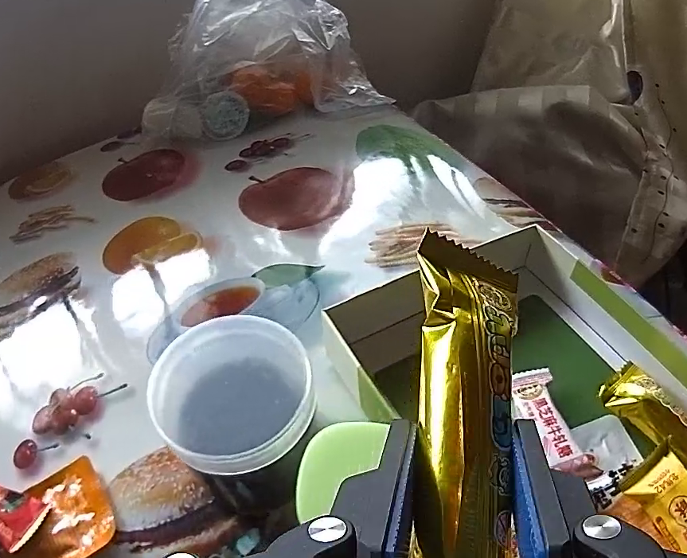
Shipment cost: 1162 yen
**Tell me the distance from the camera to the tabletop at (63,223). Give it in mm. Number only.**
377

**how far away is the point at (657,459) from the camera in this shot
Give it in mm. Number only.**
184

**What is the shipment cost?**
1162 yen

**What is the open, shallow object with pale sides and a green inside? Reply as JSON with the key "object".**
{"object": "box"}

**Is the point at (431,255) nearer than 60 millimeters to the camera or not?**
Nope

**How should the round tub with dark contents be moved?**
Keep it upright and grip it gently.

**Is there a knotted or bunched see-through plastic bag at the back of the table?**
Yes, there is.

